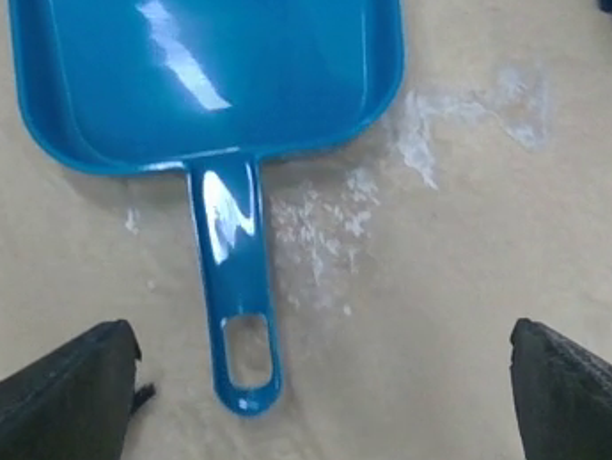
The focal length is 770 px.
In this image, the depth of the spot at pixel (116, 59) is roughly 254 mm.
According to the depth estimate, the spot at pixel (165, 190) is 250 mm from the camera.
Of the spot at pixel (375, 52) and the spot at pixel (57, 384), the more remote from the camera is the spot at pixel (375, 52).
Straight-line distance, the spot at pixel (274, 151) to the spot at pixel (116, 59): 68 mm.
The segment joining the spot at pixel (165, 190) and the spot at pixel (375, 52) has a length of 81 mm.
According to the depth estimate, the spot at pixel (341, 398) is 241 mm from the camera.
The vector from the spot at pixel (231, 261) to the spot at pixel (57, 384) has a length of 116 mm.
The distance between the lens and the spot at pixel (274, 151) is 226 mm.
